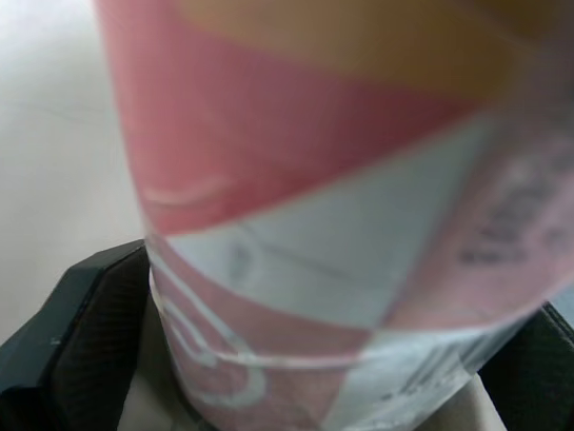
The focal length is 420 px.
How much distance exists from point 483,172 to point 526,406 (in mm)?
47

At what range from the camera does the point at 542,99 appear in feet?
0.287

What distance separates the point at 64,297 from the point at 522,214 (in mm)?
96

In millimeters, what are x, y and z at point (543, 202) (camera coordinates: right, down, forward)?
(59, -3, 97)

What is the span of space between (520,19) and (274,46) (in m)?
0.049

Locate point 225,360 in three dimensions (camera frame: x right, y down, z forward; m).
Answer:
(-0.010, 0.023, 0.064)

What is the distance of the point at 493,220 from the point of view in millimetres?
94

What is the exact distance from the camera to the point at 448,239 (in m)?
0.092

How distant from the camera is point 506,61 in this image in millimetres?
84

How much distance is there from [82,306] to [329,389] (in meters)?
0.039

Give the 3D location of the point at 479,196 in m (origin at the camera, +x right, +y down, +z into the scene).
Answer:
(0.042, -0.004, 0.092)

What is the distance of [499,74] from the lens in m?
0.085

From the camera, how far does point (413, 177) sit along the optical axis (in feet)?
0.294

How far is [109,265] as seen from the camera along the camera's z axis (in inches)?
2.85

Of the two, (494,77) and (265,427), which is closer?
(265,427)

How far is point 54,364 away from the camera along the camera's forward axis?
5.5 cm

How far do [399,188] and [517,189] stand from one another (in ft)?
0.089

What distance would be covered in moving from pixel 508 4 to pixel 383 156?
0.121ft

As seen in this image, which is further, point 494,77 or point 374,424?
point 494,77

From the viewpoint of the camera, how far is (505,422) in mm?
67

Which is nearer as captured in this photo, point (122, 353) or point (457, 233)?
point (122, 353)
